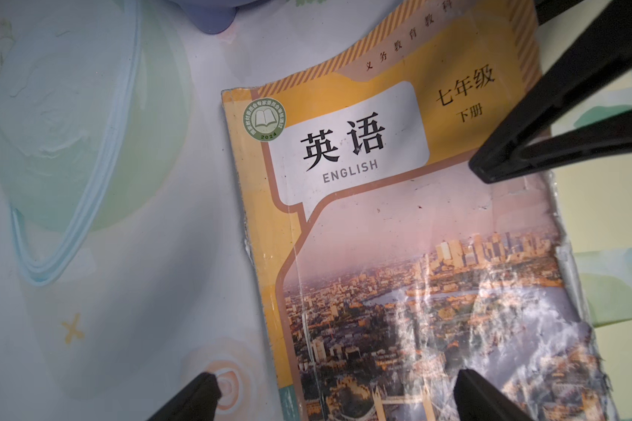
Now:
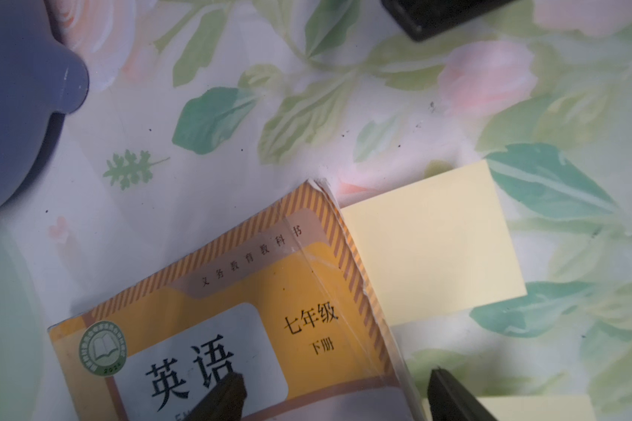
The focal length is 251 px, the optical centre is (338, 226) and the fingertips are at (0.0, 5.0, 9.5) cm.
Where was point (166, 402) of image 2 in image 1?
[316, 164]
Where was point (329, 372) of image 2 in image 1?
[472, 137]
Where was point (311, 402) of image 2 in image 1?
[449, 166]
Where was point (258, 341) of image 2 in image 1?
[410, 115]
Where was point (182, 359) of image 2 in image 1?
[338, 130]
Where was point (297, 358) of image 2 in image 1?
[443, 127]
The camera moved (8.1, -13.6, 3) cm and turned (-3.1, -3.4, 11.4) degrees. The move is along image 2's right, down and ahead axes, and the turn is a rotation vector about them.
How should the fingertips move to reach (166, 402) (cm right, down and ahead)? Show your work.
Same point in image 1: (316, 164)
Lens distortion: small
With the camera's turn undone = (316, 164) rotated by (3.1, 3.4, -11.4) degrees = (317, 154)
Disparity in y = 154 − 402 = -248 px
Pixels from centre = 154 − 226 = -72 px
Depth = (focal length × move down − pixels from centre × move ahead) / disparity = (251 × (-13.6) − (-72) × 3) / (-248) = (-3413.6 − (-216)) / (-248) = -3197.6 / (-248) = 12.9 cm
Right of the camera ≈ -8.9 cm
Down from the camera ≈ 8.5 cm
From the fingertips = (right, down, depth) − fingertips = (-8.9, 8.5, 12.9) − (0.0, 5.0, 9.5) = (-8.9, 3.5, 3.4) cm
If I closed now, would that point be between the fingertips? no
